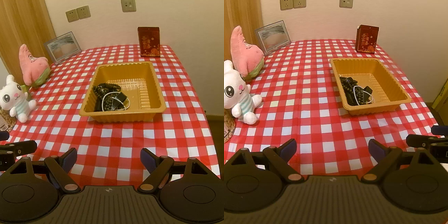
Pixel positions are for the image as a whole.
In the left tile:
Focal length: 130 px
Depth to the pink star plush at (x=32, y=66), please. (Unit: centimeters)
51
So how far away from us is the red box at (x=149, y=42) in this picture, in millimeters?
548
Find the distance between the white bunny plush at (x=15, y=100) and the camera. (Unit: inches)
15
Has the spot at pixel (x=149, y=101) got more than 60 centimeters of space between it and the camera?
Nope
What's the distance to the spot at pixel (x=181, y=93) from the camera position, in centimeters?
39
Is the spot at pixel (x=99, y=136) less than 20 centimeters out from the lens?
Nope
